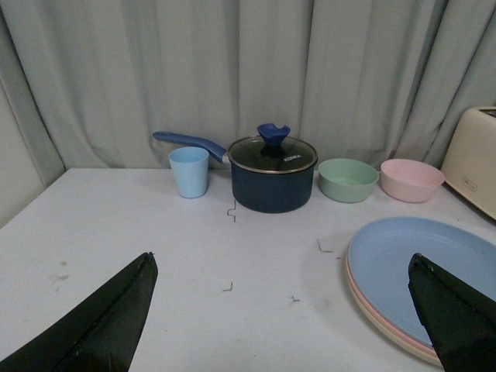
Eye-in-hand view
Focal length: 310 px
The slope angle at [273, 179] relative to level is 87°.
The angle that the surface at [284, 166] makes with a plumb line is 84°.
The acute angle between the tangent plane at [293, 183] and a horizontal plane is 86°.
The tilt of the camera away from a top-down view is 60°.
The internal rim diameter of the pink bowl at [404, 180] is 4.1 inches.
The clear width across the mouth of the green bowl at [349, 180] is 4.2 inches.
